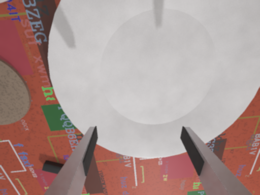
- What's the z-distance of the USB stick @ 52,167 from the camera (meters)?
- Roughly 0.213 meters from the viewpoint.
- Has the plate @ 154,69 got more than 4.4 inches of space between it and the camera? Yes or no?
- yes
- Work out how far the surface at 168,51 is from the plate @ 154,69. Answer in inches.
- It's about 1.0 inches.
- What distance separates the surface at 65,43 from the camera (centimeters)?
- 14.0 centimeters, roughly.
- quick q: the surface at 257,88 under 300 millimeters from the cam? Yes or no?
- yes
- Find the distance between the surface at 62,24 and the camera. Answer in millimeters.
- Roughly 132 millimeters.
